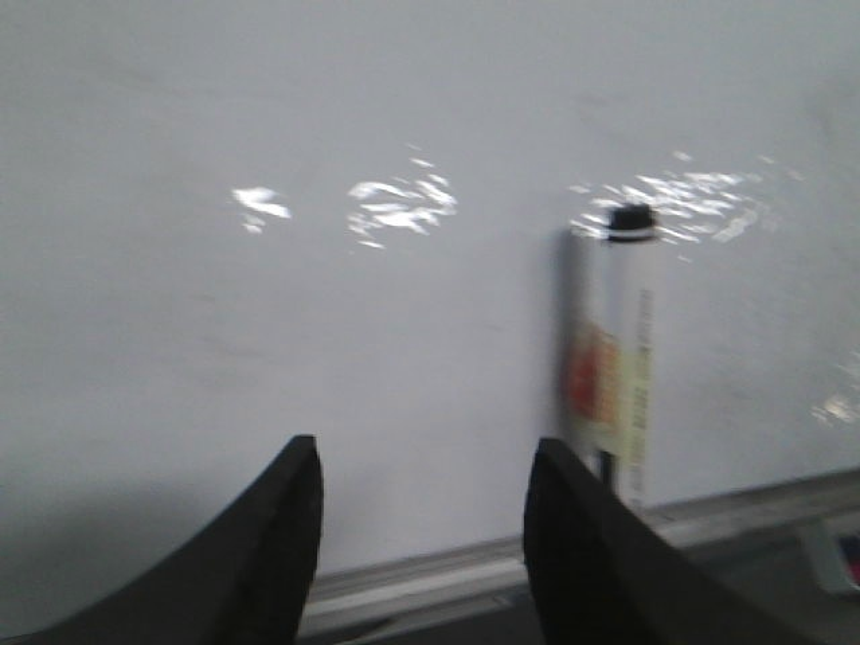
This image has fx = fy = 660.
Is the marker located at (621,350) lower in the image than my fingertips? No.
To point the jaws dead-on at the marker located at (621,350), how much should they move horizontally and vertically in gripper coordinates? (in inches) Right by 2.8 inches, down by 1.2 inches.
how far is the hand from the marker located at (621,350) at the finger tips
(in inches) 5.5 inches.
